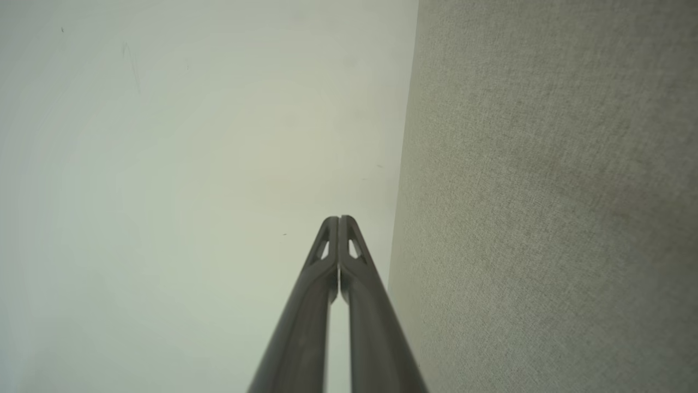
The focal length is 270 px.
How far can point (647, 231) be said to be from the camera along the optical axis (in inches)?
4.30

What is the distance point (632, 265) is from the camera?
0.12 meters

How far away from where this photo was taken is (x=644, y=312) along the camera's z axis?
11.1 cm
